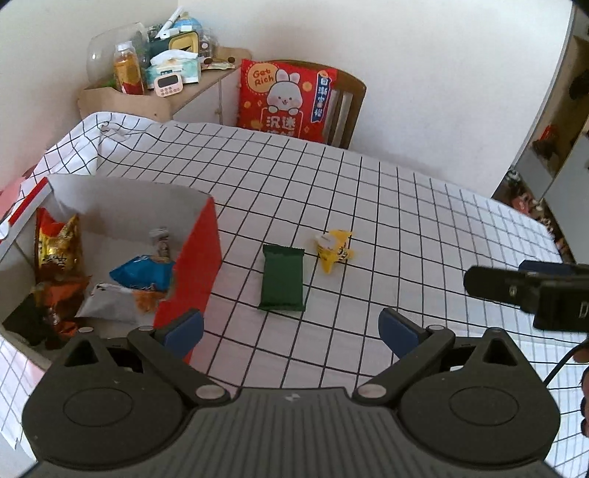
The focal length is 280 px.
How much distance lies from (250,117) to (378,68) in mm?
532

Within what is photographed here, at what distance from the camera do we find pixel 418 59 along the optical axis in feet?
2.551

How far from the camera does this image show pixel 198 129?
53.5 centimetres

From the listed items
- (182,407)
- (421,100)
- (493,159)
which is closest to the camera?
(182,407)

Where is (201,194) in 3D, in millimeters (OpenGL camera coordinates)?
(-90, 51, -262)

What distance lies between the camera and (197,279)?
0.847 ft

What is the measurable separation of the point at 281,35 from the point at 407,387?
1.138 m

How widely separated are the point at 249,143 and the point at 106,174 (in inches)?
11.47

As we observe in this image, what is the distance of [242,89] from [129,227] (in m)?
0.791

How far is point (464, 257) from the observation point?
384 millimetres

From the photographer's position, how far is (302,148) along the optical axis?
51.6 cm

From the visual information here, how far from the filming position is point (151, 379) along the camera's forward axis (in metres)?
0.060

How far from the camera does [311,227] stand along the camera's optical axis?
389 millimetres

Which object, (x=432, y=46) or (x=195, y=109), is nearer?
(x=195, y=109)

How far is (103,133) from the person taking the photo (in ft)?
1.498

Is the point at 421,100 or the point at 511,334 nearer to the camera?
the point at 511,334

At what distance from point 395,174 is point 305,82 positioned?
589 millimetres

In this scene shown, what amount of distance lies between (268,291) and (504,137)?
125.4cm

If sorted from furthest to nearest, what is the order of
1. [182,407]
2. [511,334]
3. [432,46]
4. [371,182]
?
[432,46] > [371,182] > [511,334] > [182,407]

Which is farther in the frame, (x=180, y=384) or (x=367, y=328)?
(x=367, y=328)

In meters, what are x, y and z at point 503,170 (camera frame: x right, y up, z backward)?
(1.023, 0.364, -1.004)

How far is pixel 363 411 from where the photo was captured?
52 mm

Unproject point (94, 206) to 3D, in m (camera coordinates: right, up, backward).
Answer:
(-0.263, 0.052, -0.297)
